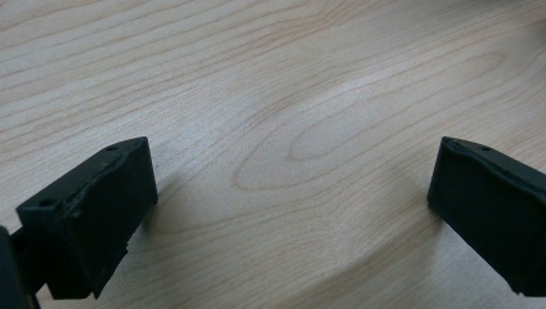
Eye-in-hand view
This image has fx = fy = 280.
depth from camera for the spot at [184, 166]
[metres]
~0.104 m
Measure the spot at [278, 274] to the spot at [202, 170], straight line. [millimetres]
~45 mm
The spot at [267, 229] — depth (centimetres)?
~9.6 cm
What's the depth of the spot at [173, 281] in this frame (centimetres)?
~8.9 cm
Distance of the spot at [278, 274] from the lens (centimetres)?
~9.0 cm
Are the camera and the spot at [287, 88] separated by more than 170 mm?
no
